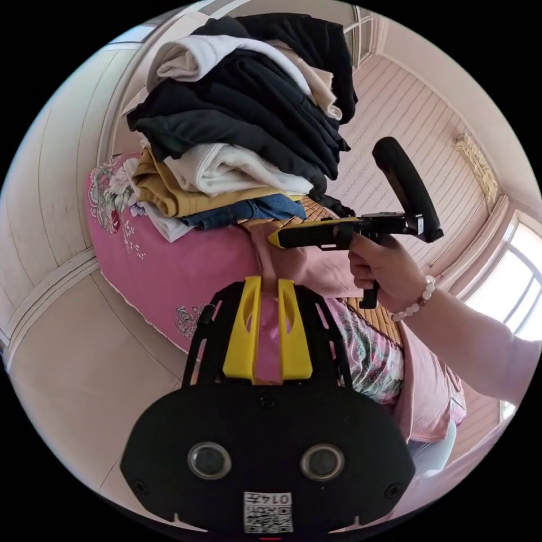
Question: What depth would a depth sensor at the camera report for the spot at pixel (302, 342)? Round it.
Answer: Approx. 7 centimetres.

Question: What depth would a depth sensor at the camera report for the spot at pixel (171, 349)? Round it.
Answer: Approx. 54 centimetres.

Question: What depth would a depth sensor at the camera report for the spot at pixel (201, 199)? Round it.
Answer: Approx. 19 centimetres.

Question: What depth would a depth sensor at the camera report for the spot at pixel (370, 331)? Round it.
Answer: Approx. 28 centimetres.

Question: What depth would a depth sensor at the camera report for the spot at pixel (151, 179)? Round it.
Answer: Approx. 17 centimetres.

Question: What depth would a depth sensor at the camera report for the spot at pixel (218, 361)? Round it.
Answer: Approx. 6 centimetres.

